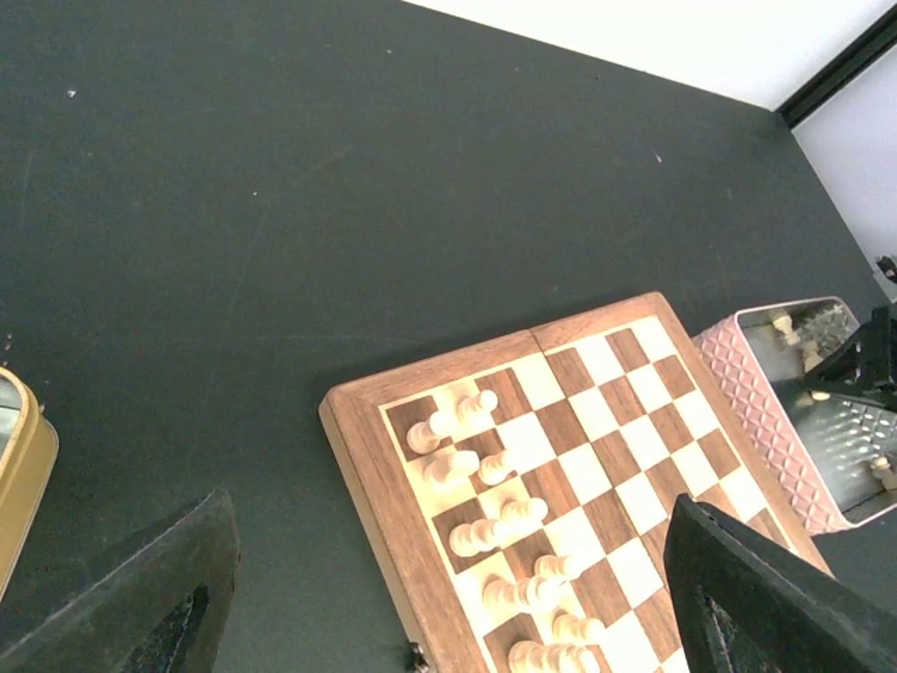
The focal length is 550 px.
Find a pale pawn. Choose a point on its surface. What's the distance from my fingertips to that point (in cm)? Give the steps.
Where the fingertips would meet: at (454, 529), depth ~ 9.6 cm
Pale pawn: at (450, 468), depth ~ 28.0 cm
Ahead = object depth - fingertip depth = 28.0 - 9.6 = 18.4 cm
Right of the fingertips ~ -0.1 cm
Down from the fingertips ~ 3.3 cm
Total distance = sqrt(ahead**2 + right**2 + down**2) = sqrt(18.4**2 + (-0.1)**2 + 3.3**2) = 18.7 cm
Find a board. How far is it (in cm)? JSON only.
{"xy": [614, 421], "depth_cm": 35.7}
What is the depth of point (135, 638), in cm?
6.8
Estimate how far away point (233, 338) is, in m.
0.31
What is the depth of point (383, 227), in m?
0.39
